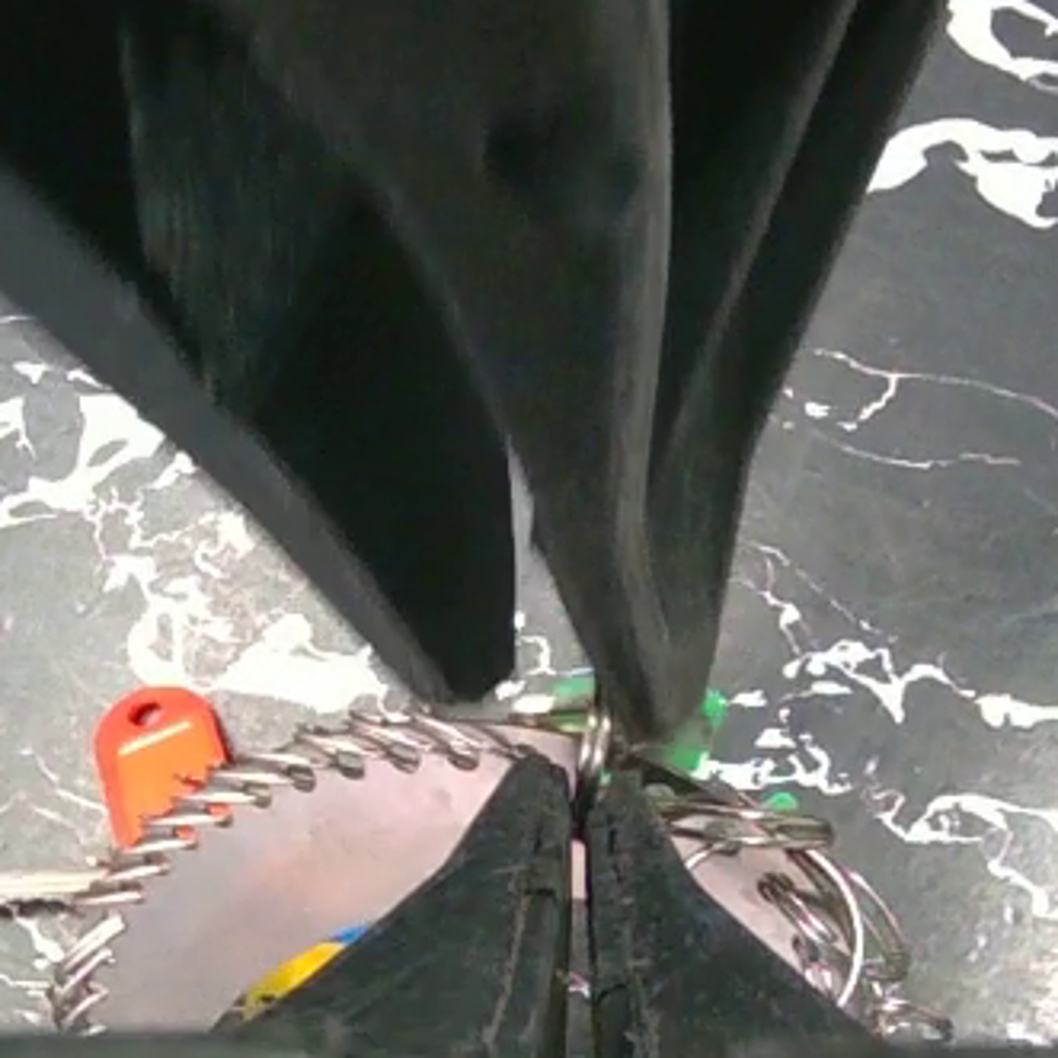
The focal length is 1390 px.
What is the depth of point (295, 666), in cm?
26.2
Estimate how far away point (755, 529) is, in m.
0.265
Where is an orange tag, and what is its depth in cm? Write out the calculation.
Pixel: (158, 733)
Endpoints: (102, 793), (205, 701)
Span in pixels = √((205 − 102)² + (793 − 701)²) = 138 px
True span ≈ 2.4 cm
Depth = focal length × true span / span in pixels = 1390 × 2.4 / 138 = 24.2 cm
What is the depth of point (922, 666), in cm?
25.1
